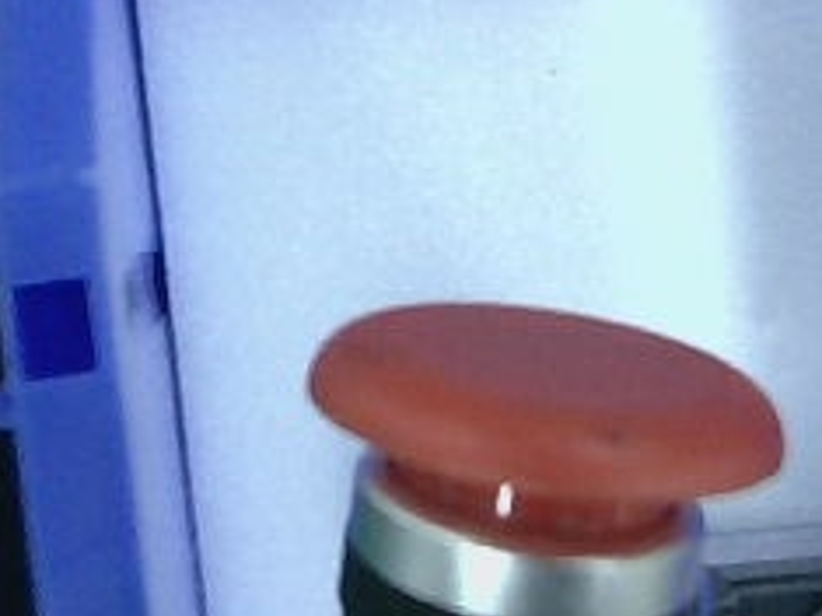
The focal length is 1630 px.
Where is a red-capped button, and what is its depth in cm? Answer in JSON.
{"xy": [561, 432], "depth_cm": 13.4}
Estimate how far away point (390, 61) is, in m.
0.282
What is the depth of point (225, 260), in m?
0.279
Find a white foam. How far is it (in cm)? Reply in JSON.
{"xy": [795, 127], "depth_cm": 28.9}
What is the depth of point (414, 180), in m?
0.283
